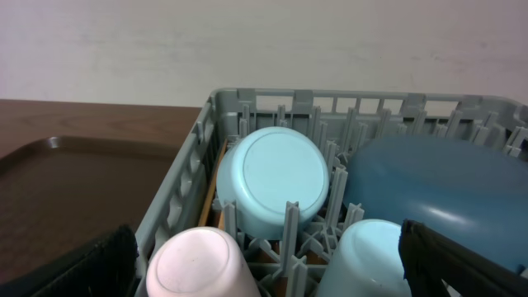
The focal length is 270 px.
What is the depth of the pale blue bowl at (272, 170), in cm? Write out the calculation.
Physical size ≈ 9.8 cm
Edge pixels: (243, 139), (305, 225)
Apparent size = √((305 - 243)² + (225 - 139)²) = 106 px
Depth = focal length · physical size / apparent size = 270 · 9.8 / 106 = 25.0 cm
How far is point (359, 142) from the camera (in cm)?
45.7
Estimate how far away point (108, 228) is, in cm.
30.8
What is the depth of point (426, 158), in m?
0.271
